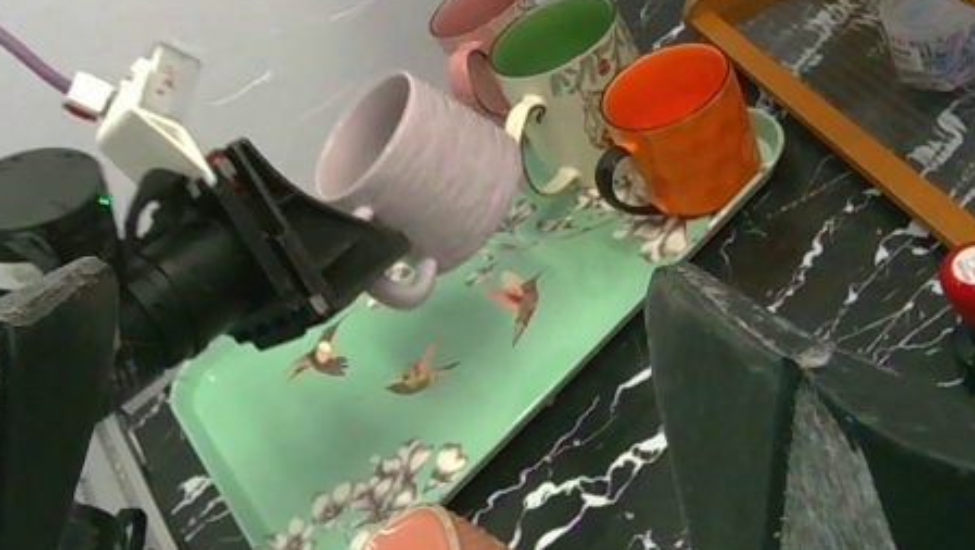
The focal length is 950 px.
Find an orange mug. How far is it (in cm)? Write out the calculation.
Pixel: (678, 118)
Opposite edges: (678, 46), (678, 216)
Size in pixels = 216 - 46 = 170 px
Actual size ~ 11.3 cm
Distance from the camera = focal length * actual size / size in pixels = 950 * 11.3 / 170 = 63.1 cm
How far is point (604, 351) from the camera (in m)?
0.590
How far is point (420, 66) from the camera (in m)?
0.897
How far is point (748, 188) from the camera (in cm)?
61.2
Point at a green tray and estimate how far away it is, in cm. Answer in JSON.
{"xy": [333, 448], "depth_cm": 63.8}
